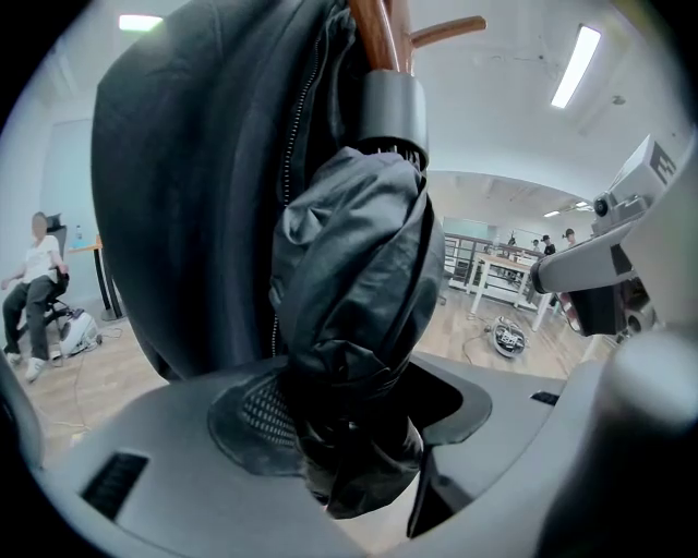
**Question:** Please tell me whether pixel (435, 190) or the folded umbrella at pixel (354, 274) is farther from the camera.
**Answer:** Pixel (435, 190) is more distant.

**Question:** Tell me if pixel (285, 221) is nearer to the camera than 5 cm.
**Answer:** No.

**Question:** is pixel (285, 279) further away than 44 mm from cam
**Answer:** Yes.

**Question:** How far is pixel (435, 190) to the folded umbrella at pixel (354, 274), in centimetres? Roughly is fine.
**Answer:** Roughly 450 cm in a straight line.

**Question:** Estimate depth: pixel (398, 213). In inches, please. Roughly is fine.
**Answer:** Its depth is about 2 in.

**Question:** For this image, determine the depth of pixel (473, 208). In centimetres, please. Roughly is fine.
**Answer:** It's roughly 303 cm from the lens.

